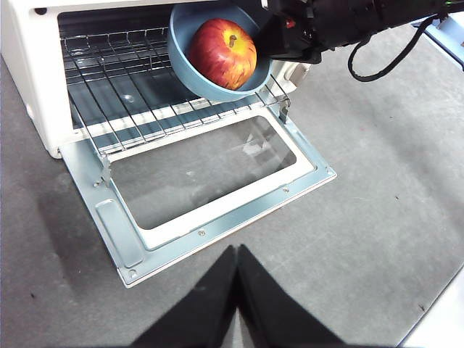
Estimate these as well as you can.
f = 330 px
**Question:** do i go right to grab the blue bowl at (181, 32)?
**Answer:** nope

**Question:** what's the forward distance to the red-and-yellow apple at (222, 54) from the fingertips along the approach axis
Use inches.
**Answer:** 10.2in along the approach axis.

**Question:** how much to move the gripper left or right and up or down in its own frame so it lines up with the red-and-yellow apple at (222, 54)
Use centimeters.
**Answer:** Shift 1.6cm left and 6.8cm up.

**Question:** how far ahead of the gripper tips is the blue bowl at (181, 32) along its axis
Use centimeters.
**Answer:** It's 28.1cm.

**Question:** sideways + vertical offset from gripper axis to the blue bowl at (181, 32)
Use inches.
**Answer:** Shift 2.4in left and 3.5in up.

